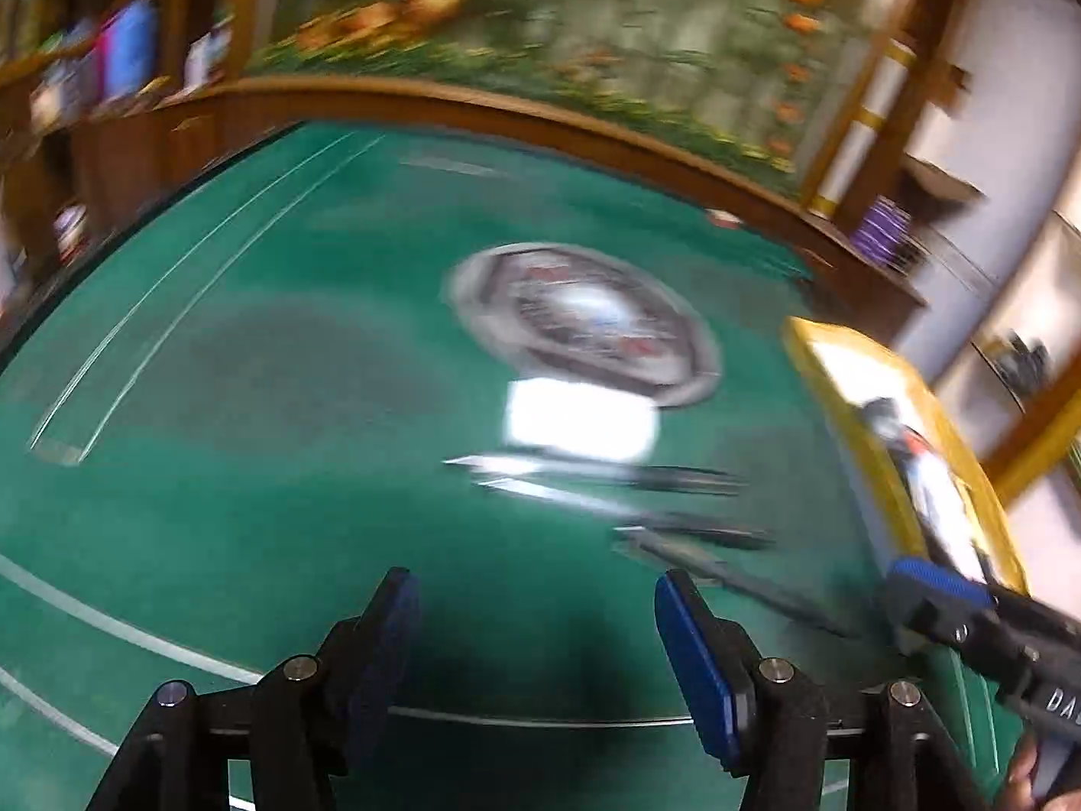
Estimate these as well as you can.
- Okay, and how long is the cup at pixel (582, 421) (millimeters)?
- 85 mm
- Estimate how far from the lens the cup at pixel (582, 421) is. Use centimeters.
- 24.1 cm
